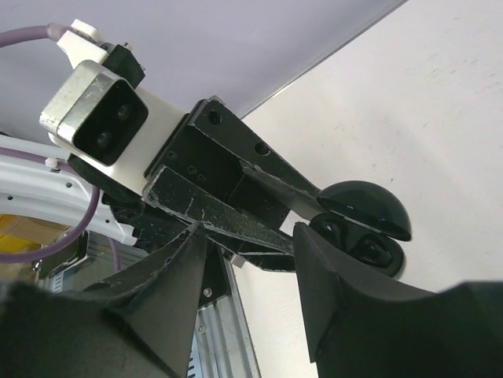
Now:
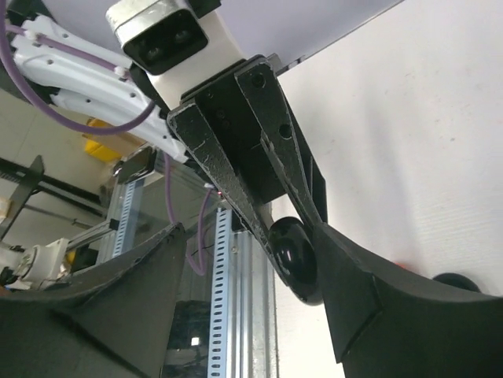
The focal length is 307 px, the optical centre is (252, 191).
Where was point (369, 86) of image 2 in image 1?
[305, 140]
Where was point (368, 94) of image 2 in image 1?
[306, 148]
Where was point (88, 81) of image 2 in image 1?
[14, 172]
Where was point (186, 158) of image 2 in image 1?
[136, 239]
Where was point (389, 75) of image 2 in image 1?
[320, 129]
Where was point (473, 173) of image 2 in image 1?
[418, 207]
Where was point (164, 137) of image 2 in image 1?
[107, 221]
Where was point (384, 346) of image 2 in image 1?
on the gripper
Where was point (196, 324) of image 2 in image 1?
out of view
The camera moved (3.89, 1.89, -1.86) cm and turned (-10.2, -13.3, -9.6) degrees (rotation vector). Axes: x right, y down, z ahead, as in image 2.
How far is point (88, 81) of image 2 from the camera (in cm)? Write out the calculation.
Same point in image 1: (14, 172)
Lens distortion: small
Without the rotation = (14, 172) rotated by (10.2, 13.3, 9.6) degrees = (116, 92)
Disparity in x = 116 − 88 = 28 px
Pixels from centre = 116 − 252 = -136 px
Depth = (focal length × move right − pixels from centre × move ahead) / disparity = (307 × 3.89 − (-136) × (-1.86)) / 28 = (1194.23 − 252.96) / 28 = 941.27 / 28 = 33.6 cm
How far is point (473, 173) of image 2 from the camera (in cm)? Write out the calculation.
Same point in image 1: (418, 207)
Lens distortion: small
Without the rotation = (418, 207) rotated by (10.2, 13.3, 9.6) degrees = (523, 189)
Disparity in x = 523 − 473 = 50 px
Pixels from centre = 523 − 252 = 271 px
Depth = (focal length × move right − pixels from centre × move ahead) / disparity = (307 × 3.89 − 271 × (-1.86)) / 50 = (1194.23 − (-504.06)) / 50 = 1698.29 / 50 = 34.0 cm
